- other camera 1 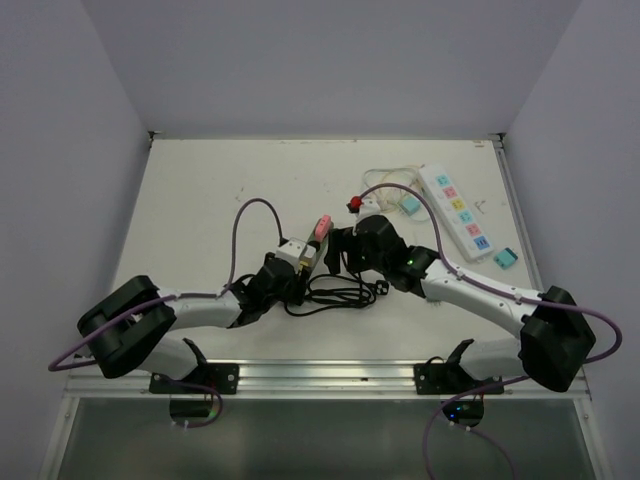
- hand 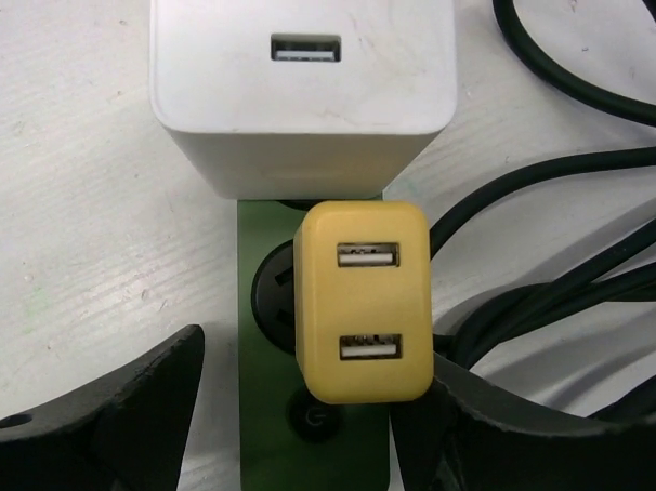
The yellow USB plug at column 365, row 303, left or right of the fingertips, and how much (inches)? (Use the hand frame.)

Right by 0.7in

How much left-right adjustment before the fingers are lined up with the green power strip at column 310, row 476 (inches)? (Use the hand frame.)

Right by 0.2in

